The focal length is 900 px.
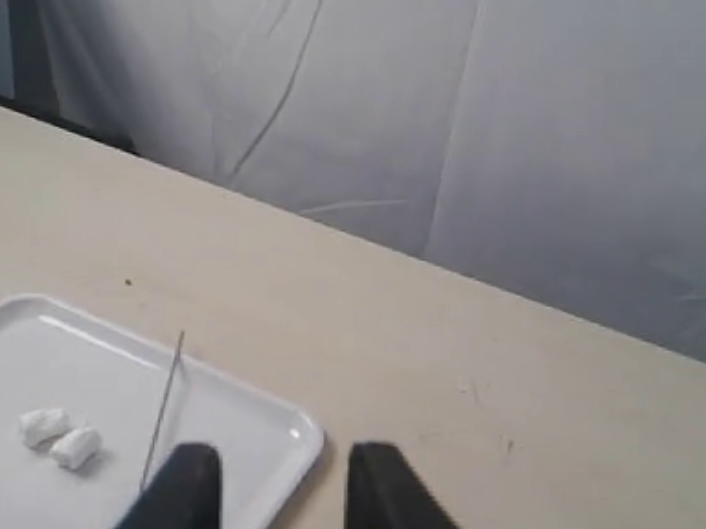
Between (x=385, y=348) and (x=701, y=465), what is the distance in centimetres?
22.5

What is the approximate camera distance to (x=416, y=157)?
34.79 inches

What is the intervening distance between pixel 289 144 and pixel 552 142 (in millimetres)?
278

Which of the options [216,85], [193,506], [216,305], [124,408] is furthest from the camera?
[216,85]

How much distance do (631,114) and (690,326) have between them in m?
0.199

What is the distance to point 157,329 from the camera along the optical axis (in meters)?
0.650

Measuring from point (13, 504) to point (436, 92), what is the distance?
1.726ft

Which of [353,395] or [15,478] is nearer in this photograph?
[15,478]

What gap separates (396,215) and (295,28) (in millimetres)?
211

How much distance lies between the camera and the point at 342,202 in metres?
0.949

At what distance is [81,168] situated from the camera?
83.2 centimetres

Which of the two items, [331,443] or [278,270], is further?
[278,270]

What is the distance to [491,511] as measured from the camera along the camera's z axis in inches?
21.90

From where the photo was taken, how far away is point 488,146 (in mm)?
843

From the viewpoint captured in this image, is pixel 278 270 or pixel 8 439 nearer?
pixel 8 439

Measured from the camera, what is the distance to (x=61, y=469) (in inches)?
20.65

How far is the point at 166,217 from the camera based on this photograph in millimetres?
781

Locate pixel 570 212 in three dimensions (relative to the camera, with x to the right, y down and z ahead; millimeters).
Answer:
(195, -47, 833)

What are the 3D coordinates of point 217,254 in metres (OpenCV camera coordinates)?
(-0.112, -0.008, 0.745)

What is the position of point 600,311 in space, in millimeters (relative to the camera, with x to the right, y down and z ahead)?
(229, 44, 862)

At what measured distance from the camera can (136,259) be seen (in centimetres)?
72.1

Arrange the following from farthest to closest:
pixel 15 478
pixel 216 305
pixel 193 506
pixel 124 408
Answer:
1. pixel 216 305
2. pixel 124 408
3. pixel 15 478
4. pixel 193 506

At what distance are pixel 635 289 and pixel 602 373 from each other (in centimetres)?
17.1
